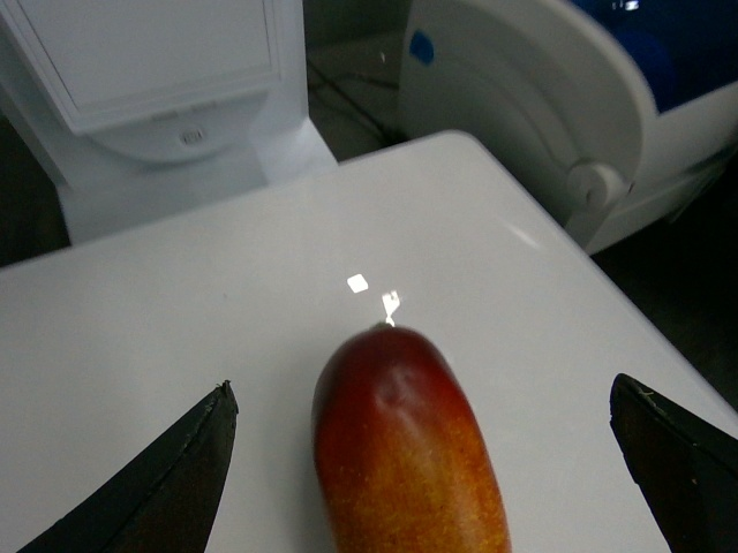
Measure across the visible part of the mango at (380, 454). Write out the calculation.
Actual size: about 5.6 cm
Edges: (316, 470), (479, 430)
Size in the image = sqrt((479 - 316)^2 + (470 - 430)^2) = 168 px
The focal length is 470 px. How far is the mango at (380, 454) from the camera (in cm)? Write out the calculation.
Distance = focal length * actual size / size in the image = 470 * 5.6 / 168 = 15.7 cm
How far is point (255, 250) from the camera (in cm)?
25.6
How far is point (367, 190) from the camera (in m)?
0.289
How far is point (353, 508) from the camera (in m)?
0.141
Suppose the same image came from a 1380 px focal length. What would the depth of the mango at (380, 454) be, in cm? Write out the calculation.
Distance = focal length * actual size / size in the image = 1380 * 5.6 / 168 = 46.0 cm
